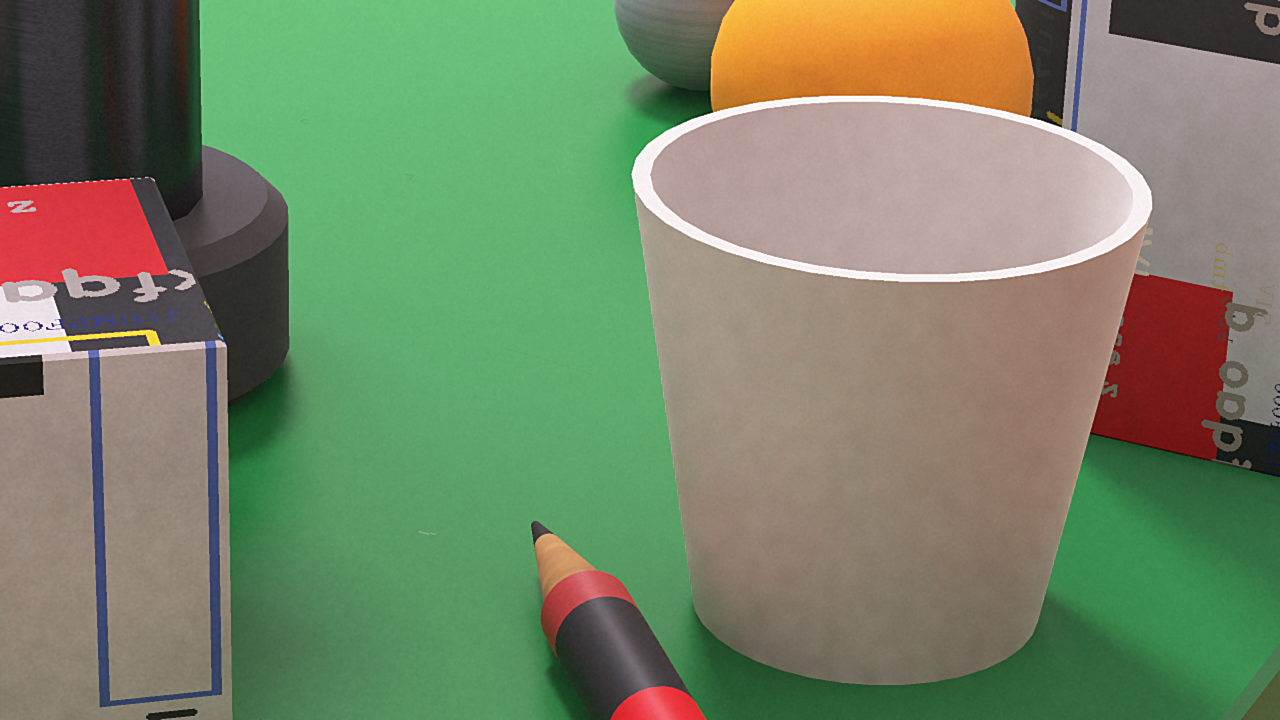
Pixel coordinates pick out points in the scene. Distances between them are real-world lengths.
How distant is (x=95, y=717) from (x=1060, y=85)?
13.36 inches

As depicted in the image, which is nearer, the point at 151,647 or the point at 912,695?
the point at 151,647

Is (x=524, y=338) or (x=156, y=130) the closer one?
(x=156, y=130)

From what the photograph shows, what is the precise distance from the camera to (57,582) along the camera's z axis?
21.93 inches

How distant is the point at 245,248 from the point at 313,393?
0.035 metres

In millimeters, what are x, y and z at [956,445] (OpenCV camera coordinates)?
(50, 14, 582)

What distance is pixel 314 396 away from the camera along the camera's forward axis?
0.705 meters

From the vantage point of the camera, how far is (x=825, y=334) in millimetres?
571

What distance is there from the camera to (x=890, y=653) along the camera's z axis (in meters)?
0.603

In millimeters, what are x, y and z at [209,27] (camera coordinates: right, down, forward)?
(-106, -82, 906)

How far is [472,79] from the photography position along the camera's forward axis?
87.6 centimetres

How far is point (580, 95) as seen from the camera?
86.8cm

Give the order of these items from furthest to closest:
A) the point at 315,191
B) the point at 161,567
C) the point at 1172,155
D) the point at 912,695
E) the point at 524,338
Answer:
1. the point at 315,191
2. the point at 524,338
3. the point at 1172,155
4. the point at 912,695
5. the point at 161,567

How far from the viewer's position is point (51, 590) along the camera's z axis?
55.7cm

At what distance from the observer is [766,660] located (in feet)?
2.004

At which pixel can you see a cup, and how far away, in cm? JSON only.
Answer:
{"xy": [874, 393], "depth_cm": 57.5}

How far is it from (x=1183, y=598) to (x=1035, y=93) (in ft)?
0.737

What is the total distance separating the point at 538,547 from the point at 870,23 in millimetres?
174
